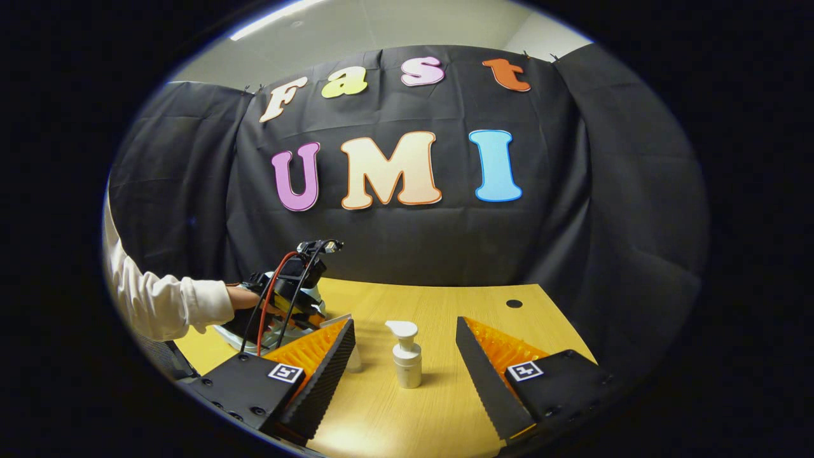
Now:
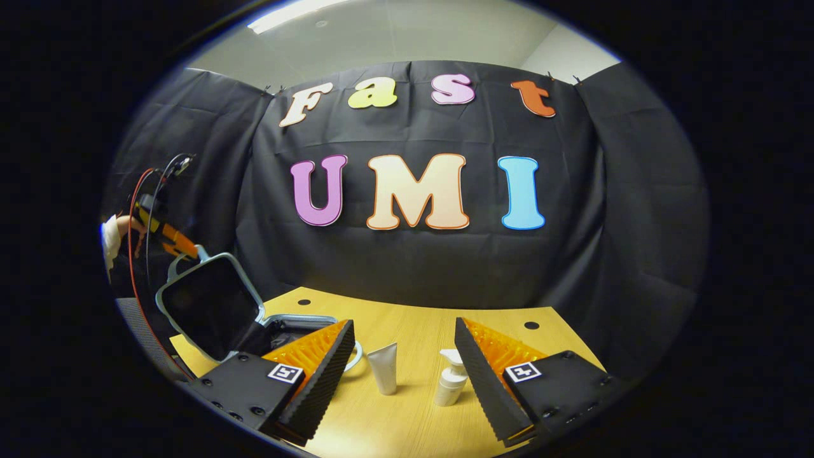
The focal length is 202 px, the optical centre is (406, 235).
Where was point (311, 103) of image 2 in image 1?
[288, 97]
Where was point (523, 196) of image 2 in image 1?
[497, 167]
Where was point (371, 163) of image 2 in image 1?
[343, 147]
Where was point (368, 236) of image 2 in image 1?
[345, 217]
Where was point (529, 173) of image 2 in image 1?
[502, 146]
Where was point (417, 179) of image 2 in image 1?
[388, 158]
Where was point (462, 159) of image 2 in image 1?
[431, 135]
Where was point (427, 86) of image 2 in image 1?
[396, 70]
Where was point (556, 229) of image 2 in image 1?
[536, 201]
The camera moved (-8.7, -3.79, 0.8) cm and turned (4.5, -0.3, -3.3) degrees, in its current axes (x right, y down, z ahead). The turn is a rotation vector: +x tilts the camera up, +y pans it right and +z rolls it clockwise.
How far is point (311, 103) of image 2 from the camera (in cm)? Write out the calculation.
Match in image 1: (288, 97)
Lens distortion: too large to triangulate
Depth by eye ≈ 77.9 cm
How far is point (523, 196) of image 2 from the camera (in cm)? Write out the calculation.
Match in image 1: (497, 167)
Lens distortion: too large to triangulate
Depth by eye ≈ 63.7 cm
